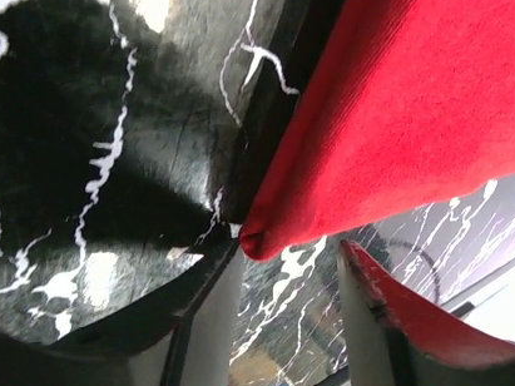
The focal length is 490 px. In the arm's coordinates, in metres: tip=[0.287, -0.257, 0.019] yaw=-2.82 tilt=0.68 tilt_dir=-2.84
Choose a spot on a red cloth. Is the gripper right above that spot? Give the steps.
Red cloth: pixel (508, 4)
Where the gripper would land: (262, 226)
Offset right in the image ~ 0.078 m
Offset up in the image ~ 0.056 m
Image right, in the arm's axes = (cos(yaw), sin(yaw)) = (cos(-2.82), sin(-2.82)) = (-0.949, -0.316)
Image up, in the arm's axes = (-sin(yaw), cos(yaw)) = (0.316, -0.949)
Move = offset right * image right + offset up * image up = 0.078 * (-0.949, -0.316) + 0.056 * (0.316, -0.949) = (-0.056, -0.078) m
Target = tip + move = (0.287, -0.257) + (-0.056, -0.078) = (0.231, -0.335) m
Length of the move = sqrt((-0.056)**2 + (-0.078)**2) = 0.096 m
Lined up (within 0.02 m)? 0.096 >= 0.02, so no
